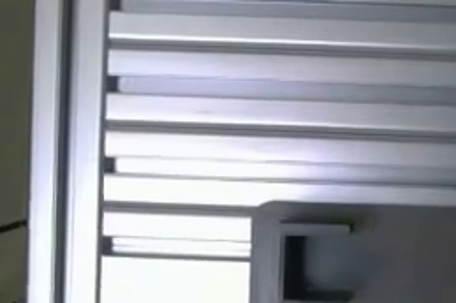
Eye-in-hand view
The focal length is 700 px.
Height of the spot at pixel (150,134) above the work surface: 0.000 m
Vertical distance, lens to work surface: 0.342 m
